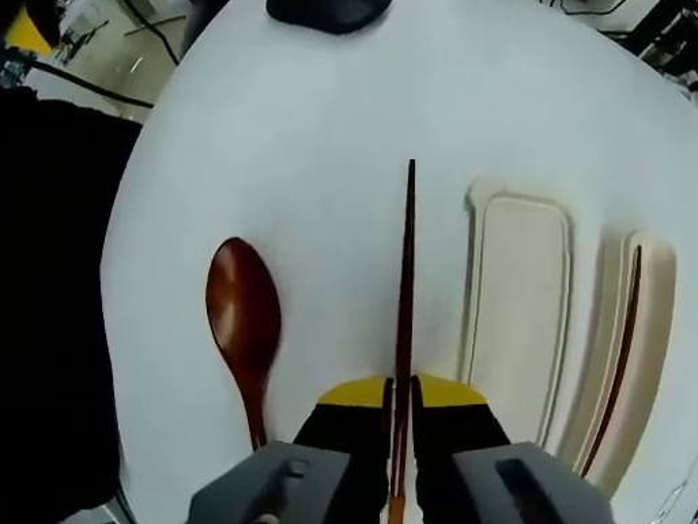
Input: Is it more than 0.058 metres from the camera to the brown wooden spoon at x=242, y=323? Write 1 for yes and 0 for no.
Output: 1
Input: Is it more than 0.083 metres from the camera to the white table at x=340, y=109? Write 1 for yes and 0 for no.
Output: 1
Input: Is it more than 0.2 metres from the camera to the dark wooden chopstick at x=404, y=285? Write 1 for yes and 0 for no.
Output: 0
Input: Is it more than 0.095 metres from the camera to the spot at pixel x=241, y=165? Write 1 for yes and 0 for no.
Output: 1
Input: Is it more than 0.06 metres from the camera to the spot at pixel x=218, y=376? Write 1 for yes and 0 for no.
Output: 1
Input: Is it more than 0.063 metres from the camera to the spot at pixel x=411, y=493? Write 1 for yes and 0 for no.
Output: 1
